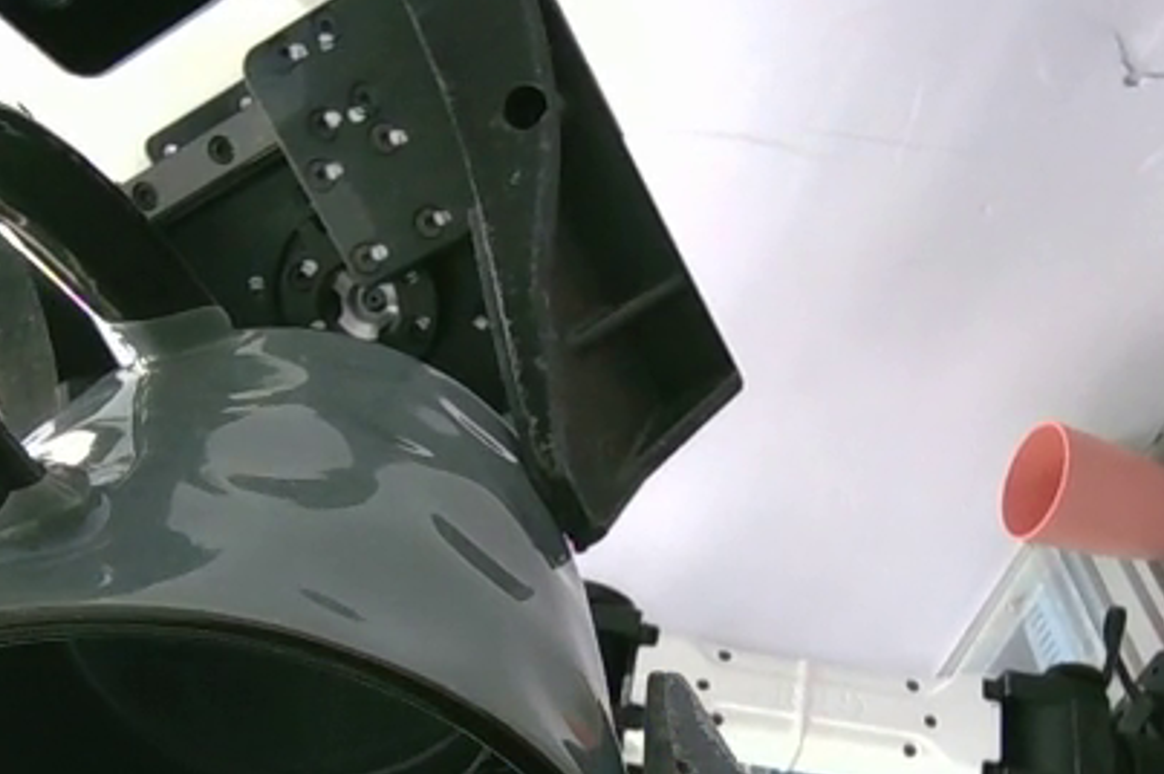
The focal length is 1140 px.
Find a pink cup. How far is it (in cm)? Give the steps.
Location: (1084, 495)
Edge pixels: (1093, 551), (1112, 446)
Apparent size = sqrt((1112 - 1093)^2 + (551 - 446)^2) = 107 px
Real size: about 6.7 cm
Distance = focal length * real size / apparent size = 1140 * 6.7 / 107 = 71.4 cm
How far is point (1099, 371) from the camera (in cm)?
82.8
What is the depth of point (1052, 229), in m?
0.768
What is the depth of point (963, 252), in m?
0.779
